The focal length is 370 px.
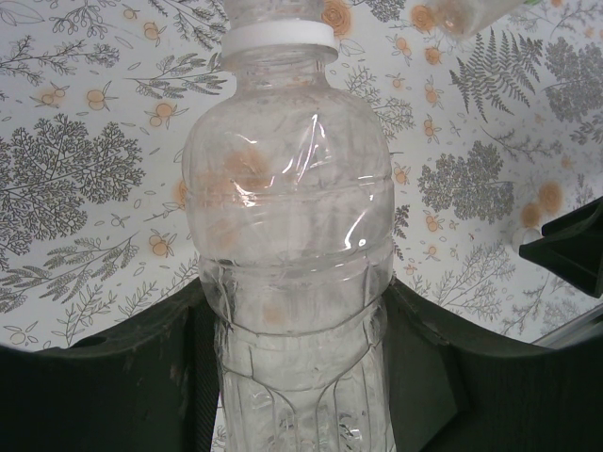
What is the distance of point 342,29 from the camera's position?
344mm

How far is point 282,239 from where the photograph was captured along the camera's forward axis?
90mm

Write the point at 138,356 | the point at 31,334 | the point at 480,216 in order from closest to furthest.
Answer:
the point at 138,356 → the point at 31,334 → the point at 480,216

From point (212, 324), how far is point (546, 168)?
18.32 inches

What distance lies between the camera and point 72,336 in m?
0.256

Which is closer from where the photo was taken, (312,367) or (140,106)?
(312,367)

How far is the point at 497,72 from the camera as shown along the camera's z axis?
0.413 meters

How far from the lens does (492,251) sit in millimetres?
397

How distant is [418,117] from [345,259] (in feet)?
1.060

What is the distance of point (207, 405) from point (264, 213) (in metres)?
0.062

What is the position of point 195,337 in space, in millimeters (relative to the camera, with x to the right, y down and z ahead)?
(-27, 29, 97)

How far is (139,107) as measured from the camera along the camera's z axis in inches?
10.99

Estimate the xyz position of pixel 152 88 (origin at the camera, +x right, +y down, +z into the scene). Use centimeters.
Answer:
(-11.2, -10.7, 28.3)

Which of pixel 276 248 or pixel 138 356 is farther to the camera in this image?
pixel 276 248

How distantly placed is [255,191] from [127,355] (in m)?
0.045

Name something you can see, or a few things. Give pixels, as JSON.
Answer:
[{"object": "clear bottle", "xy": [287, 217]}]

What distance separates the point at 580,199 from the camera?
0.453m

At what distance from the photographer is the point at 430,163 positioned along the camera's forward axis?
1.224 feet
